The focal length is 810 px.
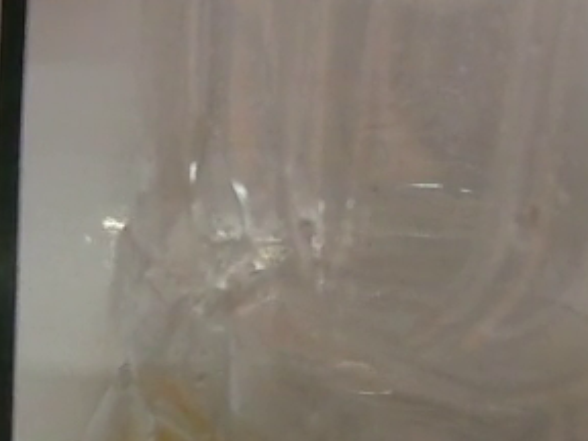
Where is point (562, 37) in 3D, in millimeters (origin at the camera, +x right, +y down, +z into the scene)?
(33, -23, 96)

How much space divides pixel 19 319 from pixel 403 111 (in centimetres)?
5.7

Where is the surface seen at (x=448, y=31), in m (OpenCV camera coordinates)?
(0.019, -0.024, 0.099)

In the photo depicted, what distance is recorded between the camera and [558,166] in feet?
0.320

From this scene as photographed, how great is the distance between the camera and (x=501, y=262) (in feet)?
0.327

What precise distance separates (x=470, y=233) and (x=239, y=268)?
0.029 meters

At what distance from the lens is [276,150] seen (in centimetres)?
10.4

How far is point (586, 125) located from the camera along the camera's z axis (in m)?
0.096

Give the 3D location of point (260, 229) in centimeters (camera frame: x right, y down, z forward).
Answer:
(-0.4, 0.1, 10.4)

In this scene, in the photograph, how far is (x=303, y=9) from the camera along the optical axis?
0.102 meters

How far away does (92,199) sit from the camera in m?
0.109

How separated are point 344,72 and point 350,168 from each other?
12mm

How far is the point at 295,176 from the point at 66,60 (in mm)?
34

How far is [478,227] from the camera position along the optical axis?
0.100m

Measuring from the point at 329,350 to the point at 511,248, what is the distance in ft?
0.086

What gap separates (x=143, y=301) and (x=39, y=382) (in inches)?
0.70

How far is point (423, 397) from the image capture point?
102mm

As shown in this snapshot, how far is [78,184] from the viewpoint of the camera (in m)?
0.110
